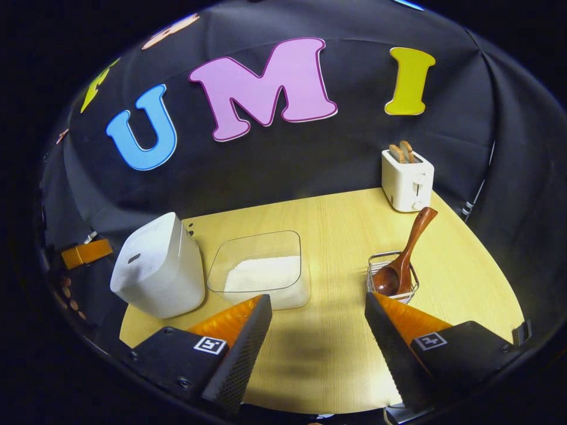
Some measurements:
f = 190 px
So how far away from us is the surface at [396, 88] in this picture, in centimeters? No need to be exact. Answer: From the lens, the surface at [396, 88] is about 36 cm away.
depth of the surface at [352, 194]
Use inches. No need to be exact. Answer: The surface at [352, 194] lies at roughly 27 in from the camera.
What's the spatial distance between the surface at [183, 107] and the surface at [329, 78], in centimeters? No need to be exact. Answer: The estimated distance from the surface at [329, 78] to the surface at [183, 107] is 40 cm.
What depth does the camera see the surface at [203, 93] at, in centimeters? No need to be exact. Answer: Along the camera's viewing axis, the surface at [203, 93] is 38 cm out.
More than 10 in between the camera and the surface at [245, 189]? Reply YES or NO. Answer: YES
